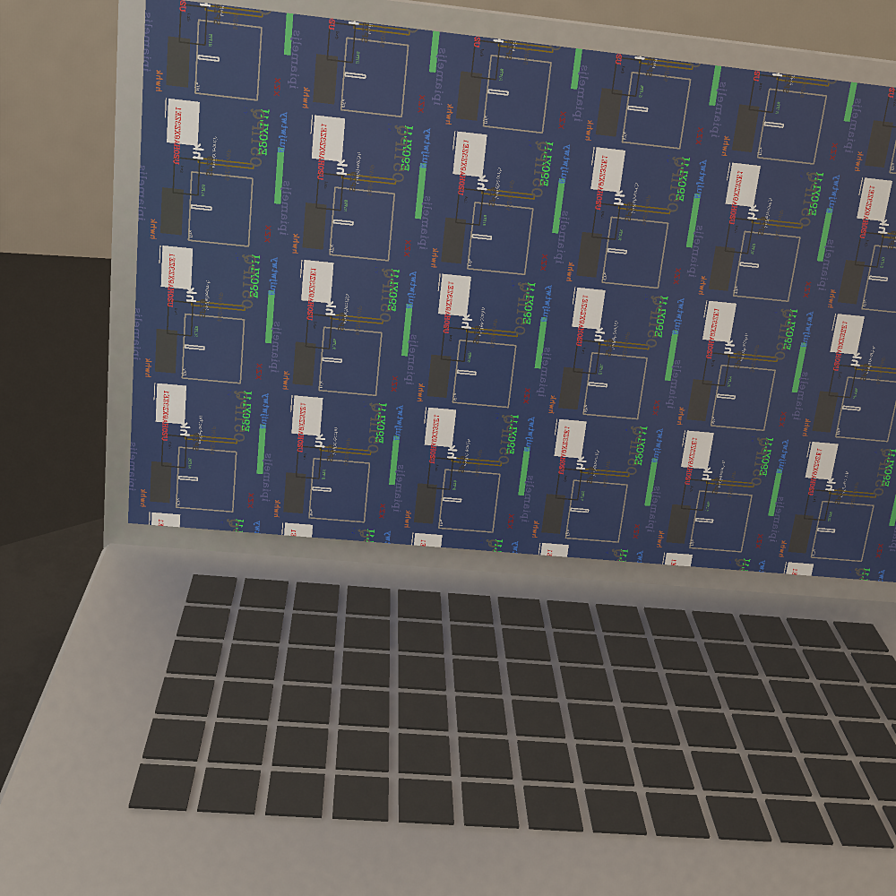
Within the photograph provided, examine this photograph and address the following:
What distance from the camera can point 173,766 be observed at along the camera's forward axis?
1.043 ft

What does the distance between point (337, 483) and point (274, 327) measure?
2.50 inches

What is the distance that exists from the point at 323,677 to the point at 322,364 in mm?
115

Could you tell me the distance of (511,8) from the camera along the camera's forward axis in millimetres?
2918

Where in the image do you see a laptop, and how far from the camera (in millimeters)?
(482, 469), 415 millimeters

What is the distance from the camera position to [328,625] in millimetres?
384

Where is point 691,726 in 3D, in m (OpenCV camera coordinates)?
(0.081, 0.093, 0.361)

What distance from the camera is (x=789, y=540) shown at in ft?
1.416

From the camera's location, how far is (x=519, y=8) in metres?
2.922

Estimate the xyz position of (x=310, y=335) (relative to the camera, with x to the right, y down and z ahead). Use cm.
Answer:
(-5.0, -4.1, 39.7)

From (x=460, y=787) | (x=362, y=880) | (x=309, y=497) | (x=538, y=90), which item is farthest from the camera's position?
(x=309, y=497)

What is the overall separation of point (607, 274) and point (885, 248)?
0.345ft

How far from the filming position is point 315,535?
0.417m

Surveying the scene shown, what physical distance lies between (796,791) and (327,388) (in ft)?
0.692

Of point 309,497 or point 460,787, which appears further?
point 309,497

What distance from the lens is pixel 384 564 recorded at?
42.2 centimetres

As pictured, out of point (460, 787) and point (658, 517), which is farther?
point (658, 517)

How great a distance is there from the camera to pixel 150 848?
0.960 ft
